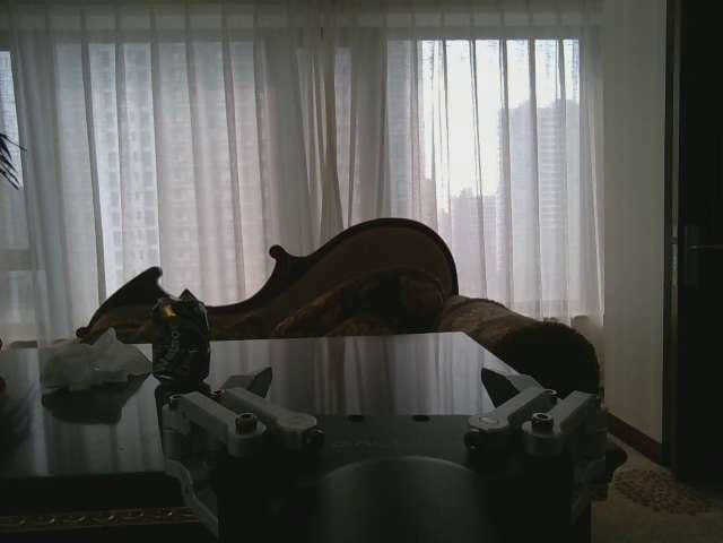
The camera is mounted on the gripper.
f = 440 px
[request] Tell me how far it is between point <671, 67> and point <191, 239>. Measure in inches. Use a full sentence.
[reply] In the real scene, point <671, 67> and point <191, 239> are separated by 93.3 in, point to point.
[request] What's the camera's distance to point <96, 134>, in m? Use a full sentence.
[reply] The depth of point <96, 134> is 2.455 m.
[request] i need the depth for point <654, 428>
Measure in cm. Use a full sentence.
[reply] The distance between the lens and point <654, 428> is 184.0 cm.
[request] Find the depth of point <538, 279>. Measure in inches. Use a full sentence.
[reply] Point <538, 279> is at a depth of 102.4 in.
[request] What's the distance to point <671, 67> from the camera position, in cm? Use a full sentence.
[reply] The distance from the camera to point <671, 67> is 163.1 cm.
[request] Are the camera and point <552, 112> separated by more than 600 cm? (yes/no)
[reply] no
